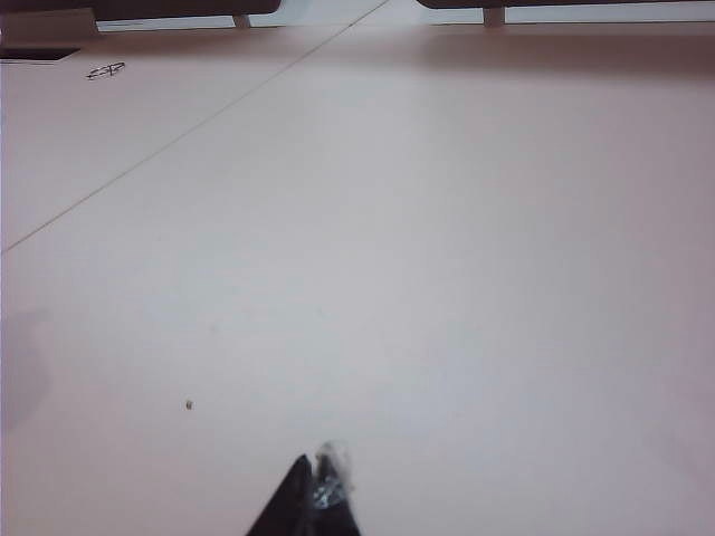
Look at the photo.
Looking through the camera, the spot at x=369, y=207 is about 0.347 meters away.
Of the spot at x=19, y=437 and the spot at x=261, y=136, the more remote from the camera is the spot at x=261, y=136.
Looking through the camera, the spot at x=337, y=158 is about 0.410 meters away.
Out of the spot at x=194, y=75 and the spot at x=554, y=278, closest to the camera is the spot at x=554, y=278.
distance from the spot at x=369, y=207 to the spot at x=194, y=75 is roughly 0.421 meters
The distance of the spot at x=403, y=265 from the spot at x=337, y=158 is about 0.150 meters.
